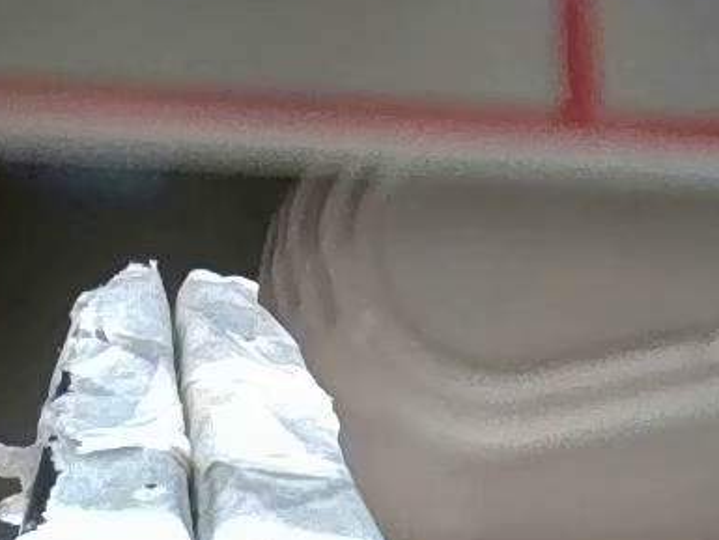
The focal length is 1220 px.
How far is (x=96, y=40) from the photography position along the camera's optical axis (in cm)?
35.9

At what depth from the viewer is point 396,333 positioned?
431mm

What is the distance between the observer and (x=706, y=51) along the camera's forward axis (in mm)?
374

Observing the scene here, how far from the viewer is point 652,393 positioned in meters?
0.428

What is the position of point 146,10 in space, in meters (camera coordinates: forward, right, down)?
(0.367, -0.064, -0.077)

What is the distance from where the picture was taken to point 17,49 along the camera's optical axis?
0.355 metres

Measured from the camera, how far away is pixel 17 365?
0.760 m

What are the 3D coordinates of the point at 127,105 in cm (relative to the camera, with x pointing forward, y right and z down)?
(34.9, -6.7, -4.7)

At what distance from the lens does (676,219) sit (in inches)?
17.69

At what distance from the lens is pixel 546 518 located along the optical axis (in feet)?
1.631

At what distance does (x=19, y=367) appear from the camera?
0.760 metres
